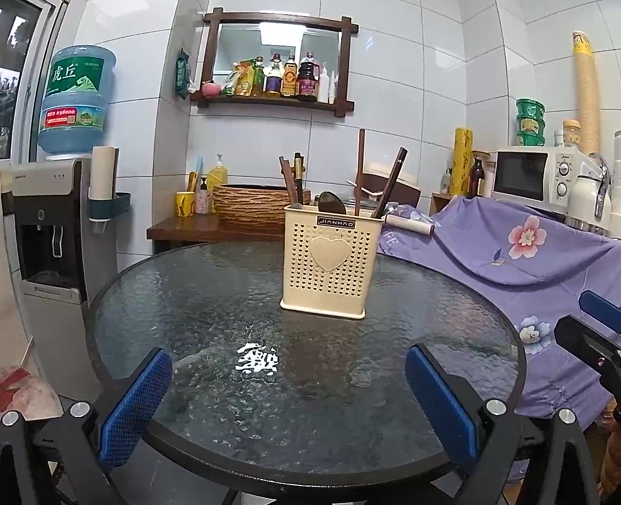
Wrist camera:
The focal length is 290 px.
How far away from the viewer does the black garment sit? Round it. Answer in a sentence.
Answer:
I don't see a black garment.
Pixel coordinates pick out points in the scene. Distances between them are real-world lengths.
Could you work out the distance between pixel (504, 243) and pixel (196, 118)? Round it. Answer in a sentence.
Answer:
My estimate is 142 cm.
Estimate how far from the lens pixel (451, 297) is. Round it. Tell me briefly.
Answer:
Close to 57 cm.
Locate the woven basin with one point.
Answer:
(252, 206)
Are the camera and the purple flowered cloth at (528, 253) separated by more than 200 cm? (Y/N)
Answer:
N
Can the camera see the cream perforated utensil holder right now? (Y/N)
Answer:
Y
